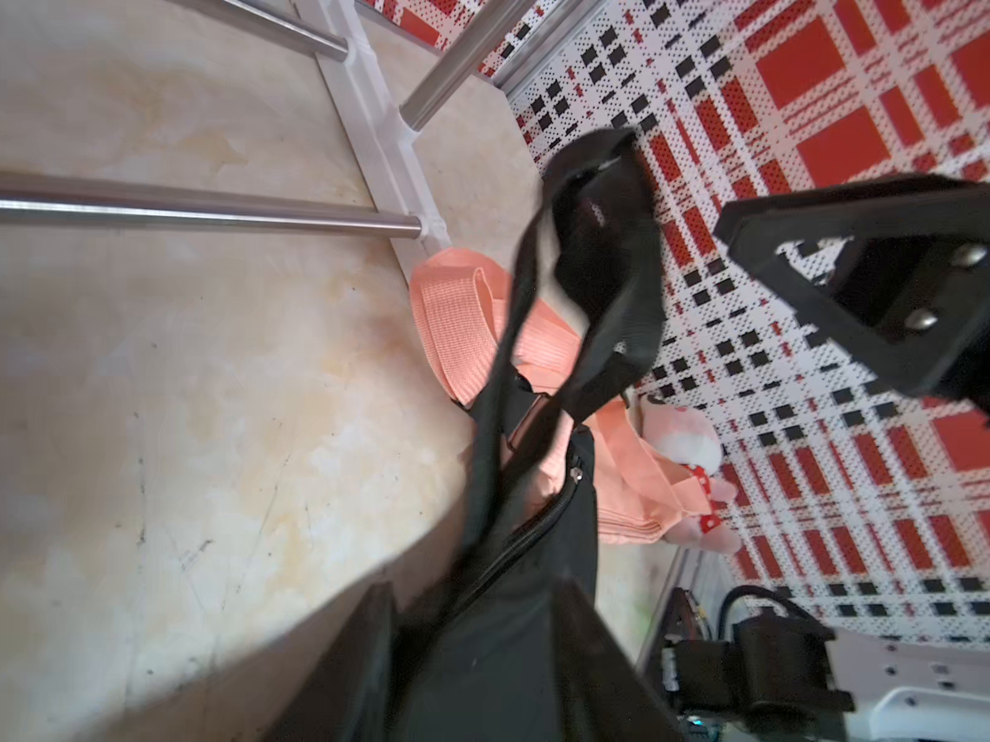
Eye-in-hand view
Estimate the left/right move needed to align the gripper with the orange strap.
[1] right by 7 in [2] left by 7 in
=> 1
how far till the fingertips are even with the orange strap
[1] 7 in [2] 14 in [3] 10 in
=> 3
